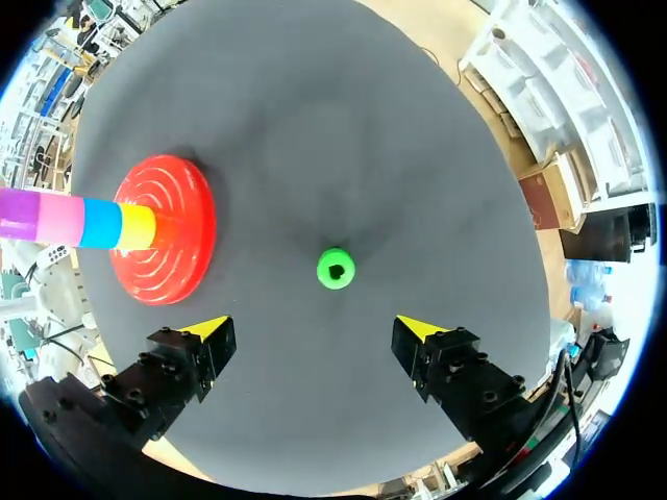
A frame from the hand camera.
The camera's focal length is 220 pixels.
- How far away does the point at x=222, y=232 sit from the point where this was shot, in centimeters? A rough figure will do. Format: JSON
- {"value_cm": 20}
- Can you tell how far the point at x=266, y=269 is from the camera, in centimeters? A rough figure will do. Format: JSON
- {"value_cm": 20}
- Out of the point at x=191, y=342 and the point at x=449, y=300, which one is the farther away? Format: JSON
- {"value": "point at x=449, y=300"}
- Less than 10 centimeters between the lens and the point at x=351, y=285? Format: JSON
- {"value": false}
- I want to know how far the point at x=182, y=85 is from the camera. Give it in centimeters. A rough figure will do. Format: JSON
- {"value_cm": 21}
- What is the distance between the camera and the point at x=307, y=175, in centimeters? A rough figure will do. Format: JSON
- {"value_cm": 20}
